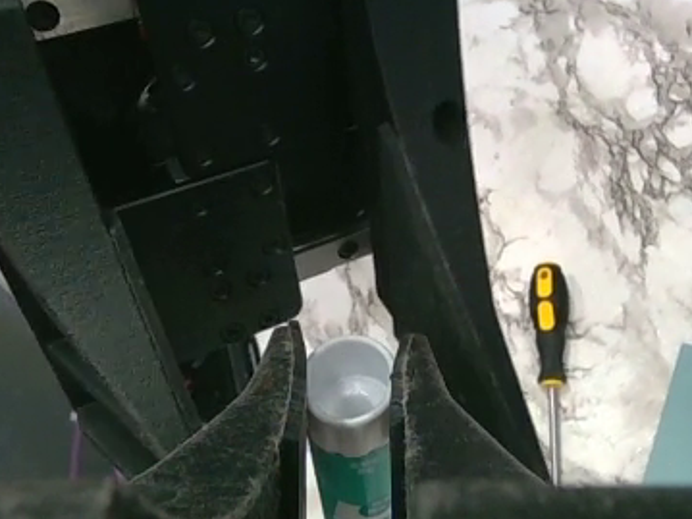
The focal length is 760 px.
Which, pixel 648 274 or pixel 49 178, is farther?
pixel 648 274

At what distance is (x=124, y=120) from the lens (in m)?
0.162

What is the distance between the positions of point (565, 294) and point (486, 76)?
24.0cm

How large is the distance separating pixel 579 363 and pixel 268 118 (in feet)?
1.205

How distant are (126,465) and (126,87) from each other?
80 millimetres

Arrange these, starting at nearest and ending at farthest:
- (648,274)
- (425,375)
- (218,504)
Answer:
(218,504)
(425,375)
(648,274)

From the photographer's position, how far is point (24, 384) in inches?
28.27

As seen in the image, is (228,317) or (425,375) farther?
(228,317)

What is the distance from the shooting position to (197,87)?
6.02 inches

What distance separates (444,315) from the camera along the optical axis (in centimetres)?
15.2

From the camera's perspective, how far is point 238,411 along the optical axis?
103 millimetres

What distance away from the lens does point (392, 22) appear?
143 millimetres

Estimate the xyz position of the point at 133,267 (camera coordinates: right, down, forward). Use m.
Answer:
(-0.039, 0.001, 0.141)

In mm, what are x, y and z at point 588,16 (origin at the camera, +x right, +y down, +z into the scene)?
(206, -206, 624)

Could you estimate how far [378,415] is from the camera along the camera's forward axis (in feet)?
0.425

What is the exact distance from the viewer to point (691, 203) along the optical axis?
1.620ft

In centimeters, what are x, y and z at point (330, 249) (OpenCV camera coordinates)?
(-0.4, -0.3, 19.7)

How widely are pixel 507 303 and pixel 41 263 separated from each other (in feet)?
1.400

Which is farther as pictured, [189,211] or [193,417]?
[189,211]

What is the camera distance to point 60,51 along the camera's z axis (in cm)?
15.0

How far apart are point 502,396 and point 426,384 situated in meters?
0.039

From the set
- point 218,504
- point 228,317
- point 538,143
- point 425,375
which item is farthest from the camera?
point 538,143

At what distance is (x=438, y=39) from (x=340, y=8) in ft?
0.073
